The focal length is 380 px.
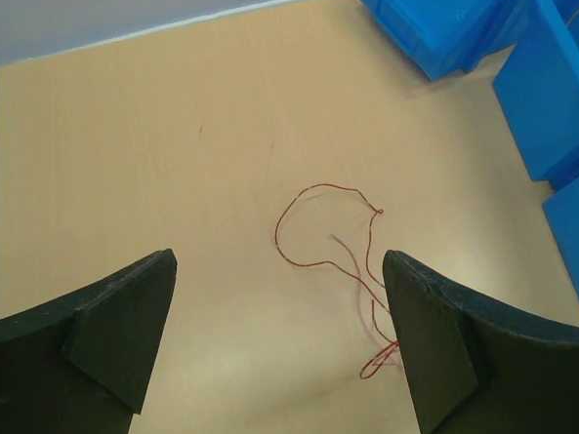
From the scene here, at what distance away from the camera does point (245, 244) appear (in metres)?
0.36

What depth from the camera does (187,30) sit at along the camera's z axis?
0.46 metres

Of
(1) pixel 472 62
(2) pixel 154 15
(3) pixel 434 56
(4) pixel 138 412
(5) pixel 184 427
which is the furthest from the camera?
(2) pixel 154 15

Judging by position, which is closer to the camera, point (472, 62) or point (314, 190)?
point (314, 190)

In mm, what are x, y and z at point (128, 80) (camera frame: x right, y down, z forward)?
(-184, -156, 436)

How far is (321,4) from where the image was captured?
0.47m

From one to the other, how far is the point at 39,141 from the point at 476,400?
0.47m

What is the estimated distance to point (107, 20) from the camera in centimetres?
44.1

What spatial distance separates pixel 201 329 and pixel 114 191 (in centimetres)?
16.6

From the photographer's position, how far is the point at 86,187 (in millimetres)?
387

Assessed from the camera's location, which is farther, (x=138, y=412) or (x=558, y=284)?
(x=558, y=284)

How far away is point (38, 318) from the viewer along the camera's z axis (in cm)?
8.4

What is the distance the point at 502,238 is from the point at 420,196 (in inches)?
3.36

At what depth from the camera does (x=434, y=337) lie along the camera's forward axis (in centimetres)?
10.0

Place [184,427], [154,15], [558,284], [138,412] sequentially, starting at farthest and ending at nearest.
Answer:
[154,15] → [558,284] → [184,427] → [138,412]

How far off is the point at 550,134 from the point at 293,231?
0.826 ft

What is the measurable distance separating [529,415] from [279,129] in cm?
37.1

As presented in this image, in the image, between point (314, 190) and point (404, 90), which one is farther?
point (404, 90)

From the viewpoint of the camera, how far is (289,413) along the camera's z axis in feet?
1.01

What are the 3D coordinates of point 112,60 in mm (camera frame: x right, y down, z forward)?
(-208, -184, 448)

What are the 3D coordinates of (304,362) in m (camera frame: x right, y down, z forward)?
(0.012, 0.123, 0.323)

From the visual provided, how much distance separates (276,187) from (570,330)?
32.2cm

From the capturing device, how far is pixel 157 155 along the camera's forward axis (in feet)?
1.31
